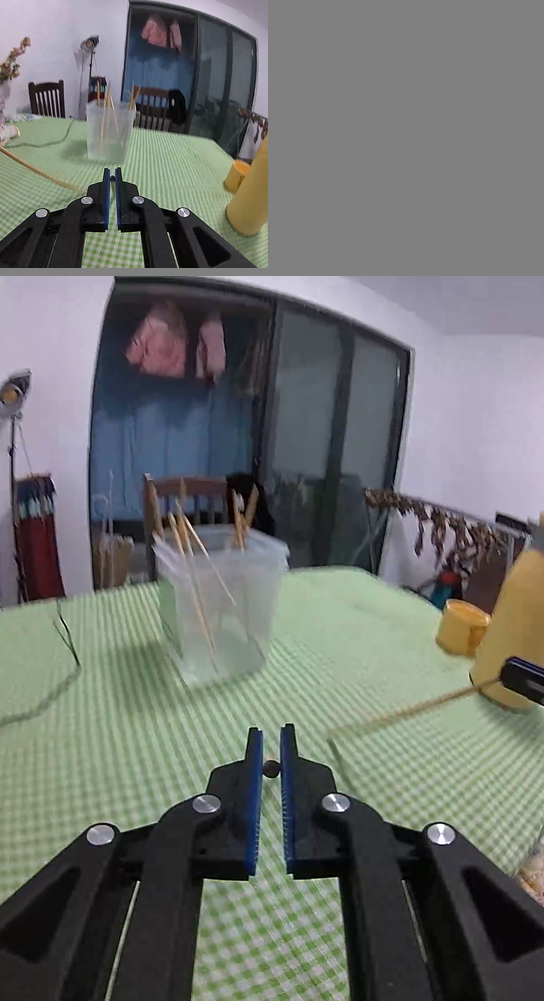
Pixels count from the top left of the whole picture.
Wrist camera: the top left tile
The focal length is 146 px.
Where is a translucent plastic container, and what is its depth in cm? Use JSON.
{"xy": [110, 131], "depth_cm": 42.7}
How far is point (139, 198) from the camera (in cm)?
8.1
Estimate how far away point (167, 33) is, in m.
2.218
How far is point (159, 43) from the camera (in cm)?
227.5
